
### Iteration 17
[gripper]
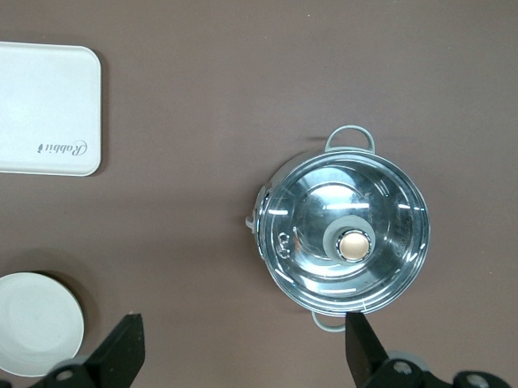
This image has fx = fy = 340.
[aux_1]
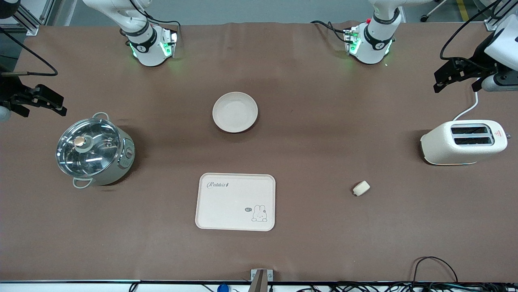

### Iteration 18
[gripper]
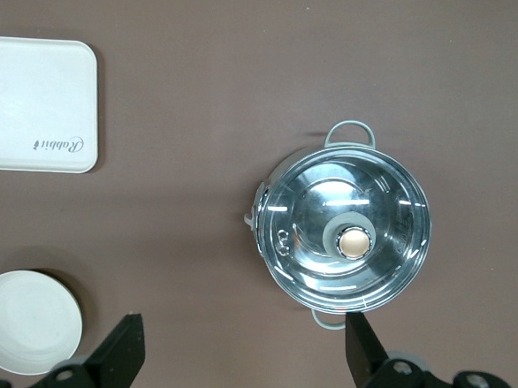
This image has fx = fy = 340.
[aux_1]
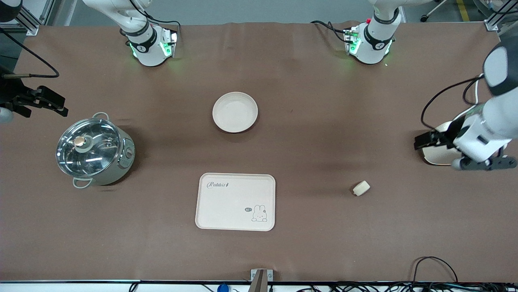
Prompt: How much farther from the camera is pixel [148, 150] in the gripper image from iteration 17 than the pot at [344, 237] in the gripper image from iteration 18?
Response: 18.0 cm

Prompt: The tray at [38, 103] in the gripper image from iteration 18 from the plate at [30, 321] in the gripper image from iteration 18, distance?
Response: 40.1 cm

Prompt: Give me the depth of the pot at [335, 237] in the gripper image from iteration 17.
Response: 44.3 cm

